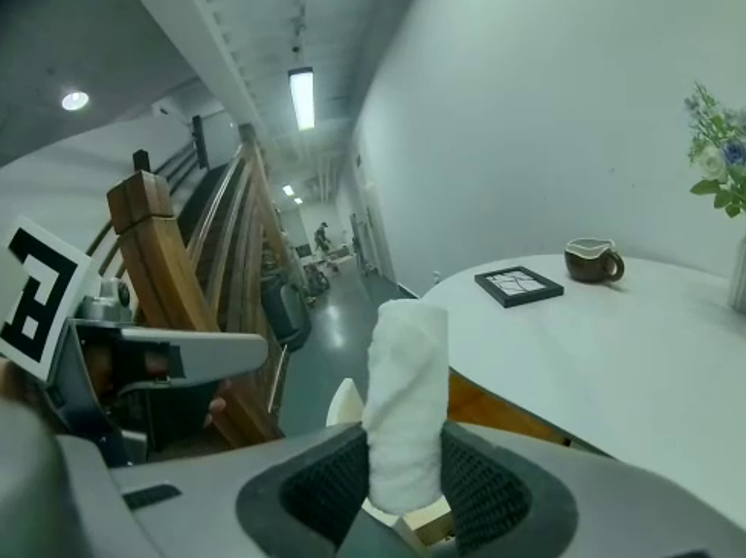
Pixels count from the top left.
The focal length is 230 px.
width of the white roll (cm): 3.0
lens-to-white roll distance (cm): 7.7
